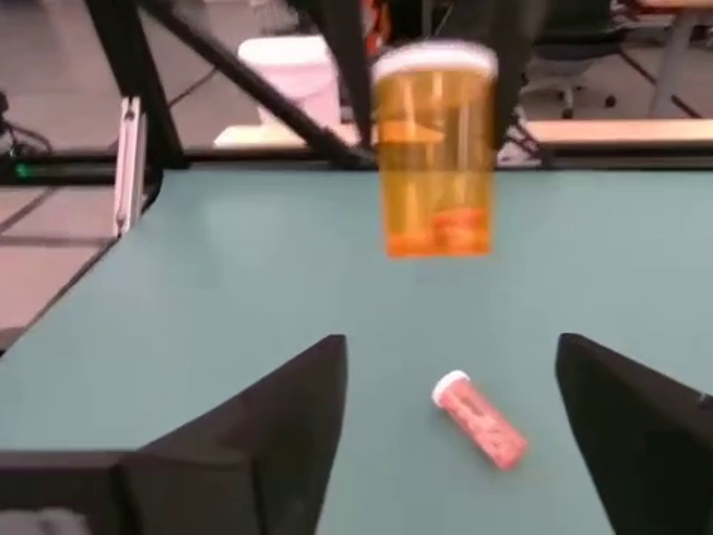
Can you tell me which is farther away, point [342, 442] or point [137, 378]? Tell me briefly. Point [137, 378] is the farther one.
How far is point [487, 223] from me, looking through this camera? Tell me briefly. About 162 millimetres.
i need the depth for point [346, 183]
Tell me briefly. 564 millimetres, roughly.
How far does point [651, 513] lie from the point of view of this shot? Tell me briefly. Close to 68 millimetres.
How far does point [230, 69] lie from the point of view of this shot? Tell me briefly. It's 524 millimetres away.
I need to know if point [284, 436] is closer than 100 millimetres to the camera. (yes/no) Yes.
